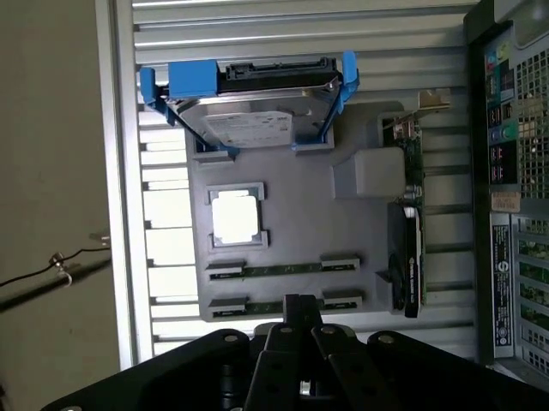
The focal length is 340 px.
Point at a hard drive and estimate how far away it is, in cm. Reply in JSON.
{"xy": [257, 128], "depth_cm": 25.1}
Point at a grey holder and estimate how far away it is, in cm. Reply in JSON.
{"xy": [292, 214], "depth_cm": 33.3}
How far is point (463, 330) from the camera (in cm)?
34.4
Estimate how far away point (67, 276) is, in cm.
52.8
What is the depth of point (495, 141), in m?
0.31
